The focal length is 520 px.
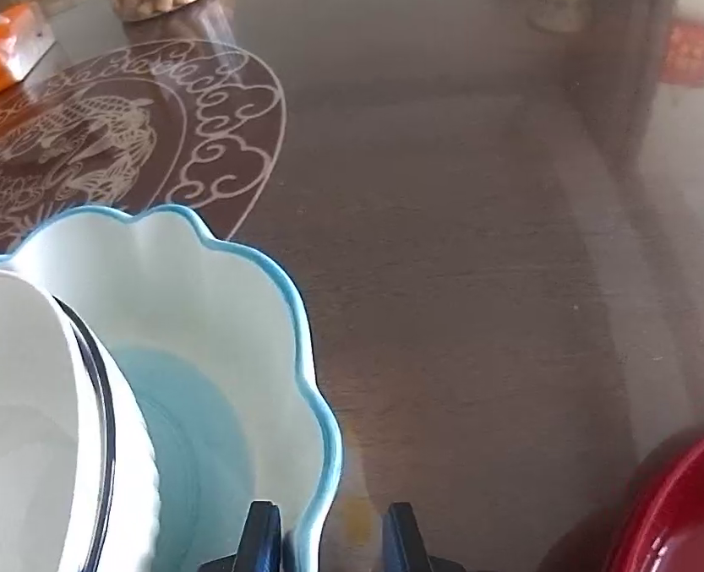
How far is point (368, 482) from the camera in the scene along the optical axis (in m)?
0.147

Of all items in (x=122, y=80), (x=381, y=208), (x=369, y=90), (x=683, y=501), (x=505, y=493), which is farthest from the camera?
(x=122, y=80)

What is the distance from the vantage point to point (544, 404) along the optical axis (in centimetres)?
15.4

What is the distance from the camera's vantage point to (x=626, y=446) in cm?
14.1

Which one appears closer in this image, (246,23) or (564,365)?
(564,365)

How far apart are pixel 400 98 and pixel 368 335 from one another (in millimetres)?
139

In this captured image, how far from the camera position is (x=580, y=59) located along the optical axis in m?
0.266

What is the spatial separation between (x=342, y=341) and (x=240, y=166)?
0.111 meters

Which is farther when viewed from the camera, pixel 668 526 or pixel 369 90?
pixel 369 90

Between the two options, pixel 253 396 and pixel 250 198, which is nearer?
pixel 253 396

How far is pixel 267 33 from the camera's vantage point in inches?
12.74

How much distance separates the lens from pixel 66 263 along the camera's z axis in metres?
0.161

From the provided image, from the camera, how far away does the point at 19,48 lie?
0.371m

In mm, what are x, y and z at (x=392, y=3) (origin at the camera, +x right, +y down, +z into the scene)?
(30, -199, 327)

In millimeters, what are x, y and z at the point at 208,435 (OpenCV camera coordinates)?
(-44, 45, 151)

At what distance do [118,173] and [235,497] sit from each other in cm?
19.3

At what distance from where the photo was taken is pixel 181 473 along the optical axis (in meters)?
0.146

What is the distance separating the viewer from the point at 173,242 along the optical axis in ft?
0.494

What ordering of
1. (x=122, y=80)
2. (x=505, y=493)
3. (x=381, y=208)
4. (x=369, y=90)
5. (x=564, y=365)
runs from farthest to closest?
(x=122, y=80)
(x=369, y=90)
(x=381, y=208)
(x=564, y=365)
(x=505, y=493)

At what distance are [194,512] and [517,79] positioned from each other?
253 millimetres

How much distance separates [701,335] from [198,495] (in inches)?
7.16

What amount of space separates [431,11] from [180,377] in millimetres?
286

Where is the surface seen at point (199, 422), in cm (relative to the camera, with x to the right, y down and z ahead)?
(-4.8, 4.1, 15.3)
